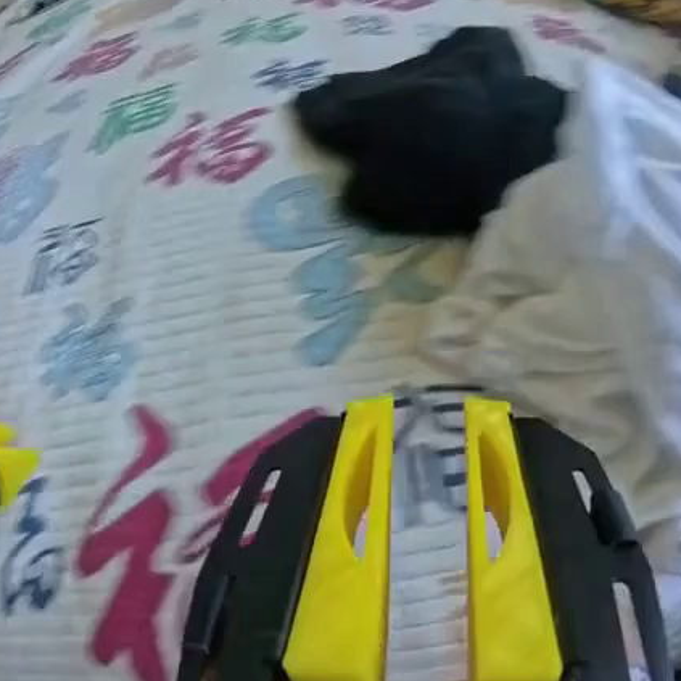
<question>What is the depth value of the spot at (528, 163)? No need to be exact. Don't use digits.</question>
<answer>thirty-one centimetres</answer>
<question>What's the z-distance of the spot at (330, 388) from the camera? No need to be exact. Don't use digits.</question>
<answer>thirty-one centimetres</answer>
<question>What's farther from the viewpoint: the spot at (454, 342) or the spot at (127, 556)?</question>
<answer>the spot at (454, 342)</answer>
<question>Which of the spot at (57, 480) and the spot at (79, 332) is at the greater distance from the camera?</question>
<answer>the spot at (79, 332)</answer>
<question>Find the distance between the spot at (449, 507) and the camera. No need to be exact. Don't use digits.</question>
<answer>twenty-six centimetres</answer>
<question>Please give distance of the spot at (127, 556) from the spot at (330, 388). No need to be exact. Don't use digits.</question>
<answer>eighteen centimetres</answer>
